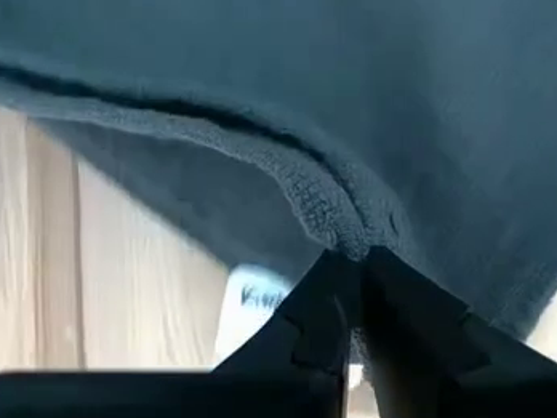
Operator: Depth to the surface at <29, 37>, please. I need it in centimeters. Leave out the unit.
Robot: 17.7
Operator: What distance separates the surface at <29, 37> from the surface at <178, 322> (centimeters)? Leave out the unit.
Robot: 10.9
Operator: When you look at this picture and think about how far things are from the camera, which would you say is nearer, the surface at <178, 322> or the surface at <487, 233>?
Robot: surface at <487, 233>
